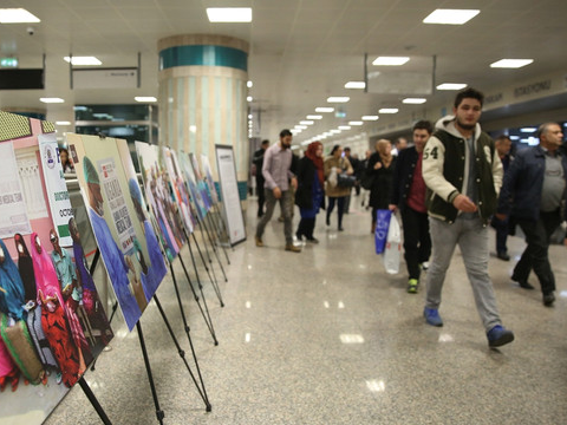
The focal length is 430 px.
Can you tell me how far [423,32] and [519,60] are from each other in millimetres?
3640

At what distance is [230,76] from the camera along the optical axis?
791 centimetres

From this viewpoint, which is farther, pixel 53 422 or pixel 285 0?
pixel 285 0

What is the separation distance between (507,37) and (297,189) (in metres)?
5.01

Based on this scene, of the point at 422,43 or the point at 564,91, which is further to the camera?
the point at 564,91

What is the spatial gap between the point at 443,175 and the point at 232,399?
2.02 m

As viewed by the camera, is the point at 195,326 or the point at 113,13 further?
the point at 113,13

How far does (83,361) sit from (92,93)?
15.5 m

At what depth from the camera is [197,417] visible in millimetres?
2056

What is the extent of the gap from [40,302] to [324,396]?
1716mm

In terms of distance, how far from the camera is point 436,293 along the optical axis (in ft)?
11.3

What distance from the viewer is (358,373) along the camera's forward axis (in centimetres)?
259

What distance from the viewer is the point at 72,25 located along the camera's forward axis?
7029 millimetres

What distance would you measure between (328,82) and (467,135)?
32.2ft

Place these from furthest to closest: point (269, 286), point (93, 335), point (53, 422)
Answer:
point (269, 286) > point (53, 422) > point (93, 335)

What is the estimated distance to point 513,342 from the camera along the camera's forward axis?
126 inches

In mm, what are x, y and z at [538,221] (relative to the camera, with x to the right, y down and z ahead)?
(2370, 83, 4266)

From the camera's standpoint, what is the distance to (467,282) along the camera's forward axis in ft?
15.5

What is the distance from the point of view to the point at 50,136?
118cm

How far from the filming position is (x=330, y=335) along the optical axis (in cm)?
315

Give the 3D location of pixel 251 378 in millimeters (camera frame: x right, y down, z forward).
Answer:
(-189, 950, 2465)

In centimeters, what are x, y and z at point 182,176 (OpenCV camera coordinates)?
(-84, -30, 351)

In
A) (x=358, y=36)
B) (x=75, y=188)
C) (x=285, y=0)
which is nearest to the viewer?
(x=75, y=188)
